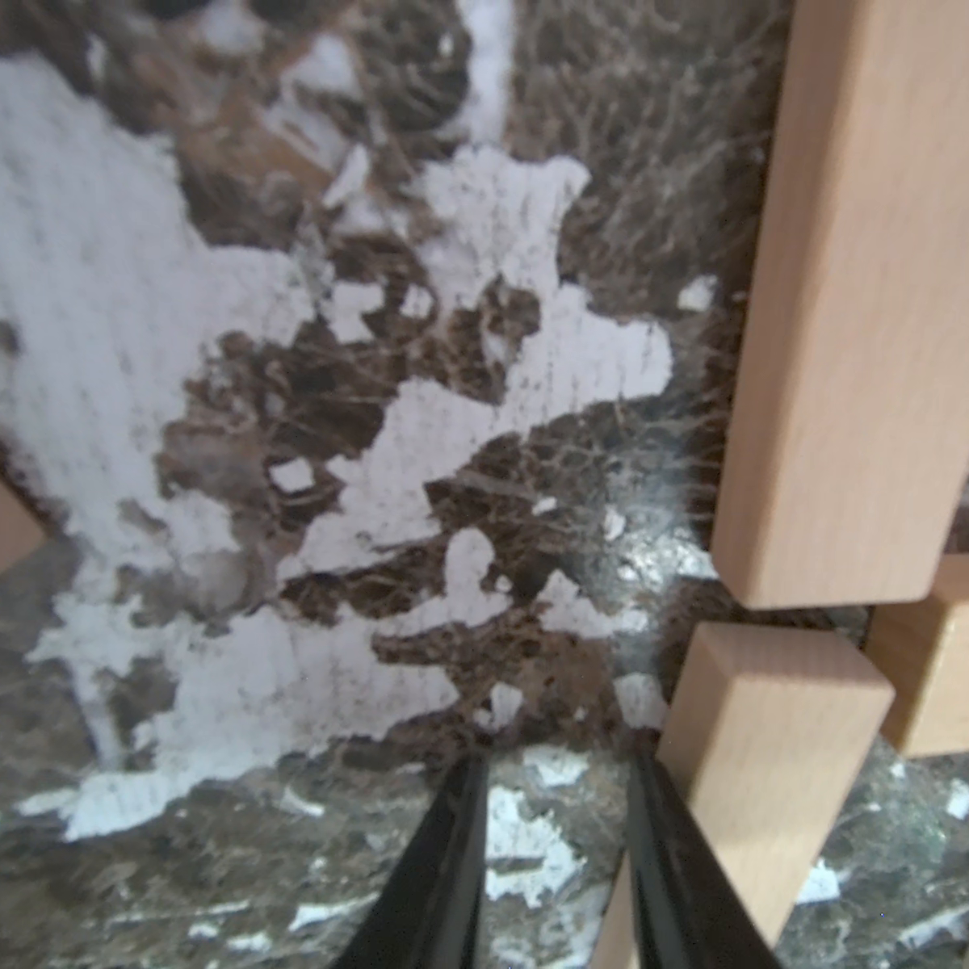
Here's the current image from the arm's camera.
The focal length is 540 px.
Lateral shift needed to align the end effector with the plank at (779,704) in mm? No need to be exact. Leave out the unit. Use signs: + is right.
33
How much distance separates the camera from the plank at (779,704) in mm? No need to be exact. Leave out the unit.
83
